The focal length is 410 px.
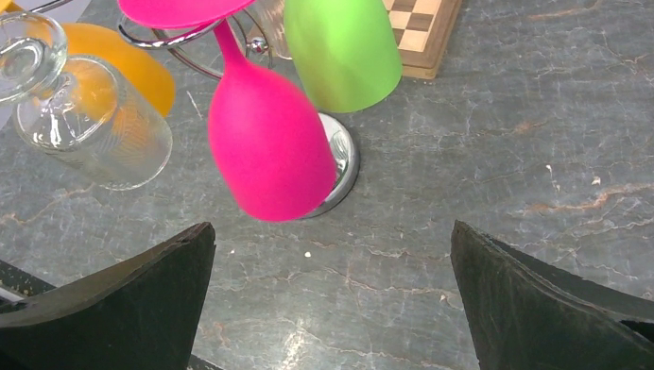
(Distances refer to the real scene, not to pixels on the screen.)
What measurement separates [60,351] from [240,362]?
0.422 m

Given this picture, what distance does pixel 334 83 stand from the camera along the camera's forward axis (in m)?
0.298

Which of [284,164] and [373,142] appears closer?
[284,164]

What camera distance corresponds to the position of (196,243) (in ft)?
0.429

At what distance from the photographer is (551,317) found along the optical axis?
8.0 cm

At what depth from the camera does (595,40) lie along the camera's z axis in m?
0.488

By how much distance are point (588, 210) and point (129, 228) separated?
56.5 centimetres

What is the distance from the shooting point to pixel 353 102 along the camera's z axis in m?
0.311

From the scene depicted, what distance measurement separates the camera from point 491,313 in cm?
11.0

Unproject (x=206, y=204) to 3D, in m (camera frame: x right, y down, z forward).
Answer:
(-0.160, 0.026, 0.547)

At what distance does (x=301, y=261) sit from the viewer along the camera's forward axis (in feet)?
1.572

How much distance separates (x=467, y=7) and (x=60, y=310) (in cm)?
60.8

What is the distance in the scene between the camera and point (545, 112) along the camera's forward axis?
469 millimetres

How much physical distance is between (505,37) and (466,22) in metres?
0.057

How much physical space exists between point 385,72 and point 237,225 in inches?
11.79

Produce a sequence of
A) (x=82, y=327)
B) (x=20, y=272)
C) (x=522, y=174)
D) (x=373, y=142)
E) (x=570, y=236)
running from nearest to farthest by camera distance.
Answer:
(x=82, y=327)
(x=570, y=236)
(x=522, y=174)
(x=373, y=142)
(x=20, y=272)

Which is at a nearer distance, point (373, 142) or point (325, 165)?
point (325, 165)

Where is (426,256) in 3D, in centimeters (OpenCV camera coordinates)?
(10.9, 7.7, 44.2)

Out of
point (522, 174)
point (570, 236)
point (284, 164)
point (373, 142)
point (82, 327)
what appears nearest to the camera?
point (82, 327)

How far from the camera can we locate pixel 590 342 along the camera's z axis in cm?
6.7

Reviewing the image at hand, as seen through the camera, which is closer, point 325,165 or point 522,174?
point 325,165

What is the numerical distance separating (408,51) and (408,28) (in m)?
0.038

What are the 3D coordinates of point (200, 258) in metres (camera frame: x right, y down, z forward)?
(-0.042, 0.024, 0.136)
